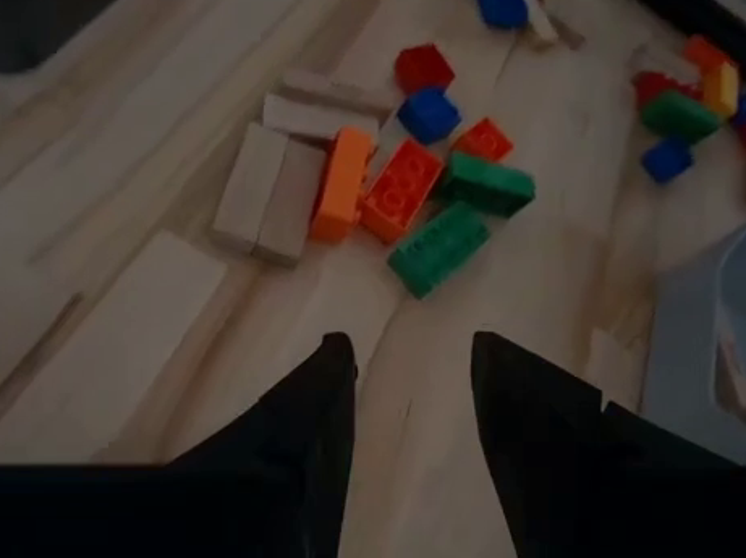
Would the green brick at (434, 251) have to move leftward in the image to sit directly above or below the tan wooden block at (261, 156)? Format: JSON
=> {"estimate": "yes"}
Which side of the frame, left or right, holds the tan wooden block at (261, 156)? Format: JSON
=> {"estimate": "left"}
